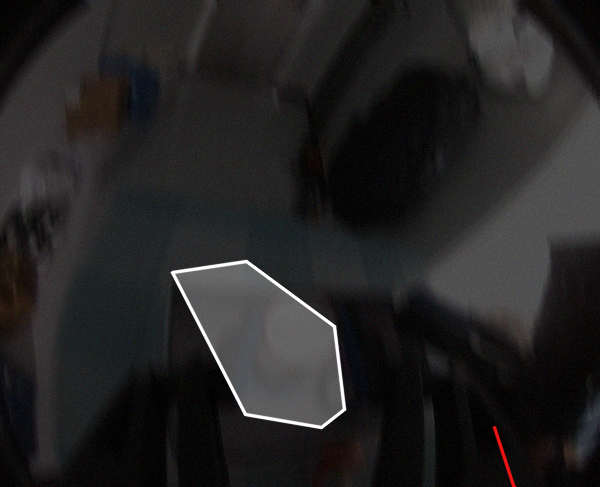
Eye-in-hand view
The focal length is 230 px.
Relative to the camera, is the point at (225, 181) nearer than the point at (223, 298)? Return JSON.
{"answer": false}
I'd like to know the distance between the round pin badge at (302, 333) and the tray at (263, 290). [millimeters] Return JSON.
{"answer_mm": 36}
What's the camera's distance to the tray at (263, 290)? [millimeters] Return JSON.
{"answer_mm": 137}
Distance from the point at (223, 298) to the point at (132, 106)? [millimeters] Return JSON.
{"answer_mm": 1160}
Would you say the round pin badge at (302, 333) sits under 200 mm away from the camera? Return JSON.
{"answer": true}
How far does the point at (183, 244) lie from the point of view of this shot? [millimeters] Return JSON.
{"answer_mm": 194}
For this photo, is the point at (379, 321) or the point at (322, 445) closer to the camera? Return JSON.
{"answer": "point at (322, 445)"}
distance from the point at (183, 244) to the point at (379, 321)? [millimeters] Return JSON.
{"answer_mm": 197}
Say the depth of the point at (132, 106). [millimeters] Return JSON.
{"answer_mm": 686}
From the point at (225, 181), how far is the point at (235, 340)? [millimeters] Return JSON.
{"answer_mm": 916}
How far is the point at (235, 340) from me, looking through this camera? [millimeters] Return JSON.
{"answer_mm": 87}
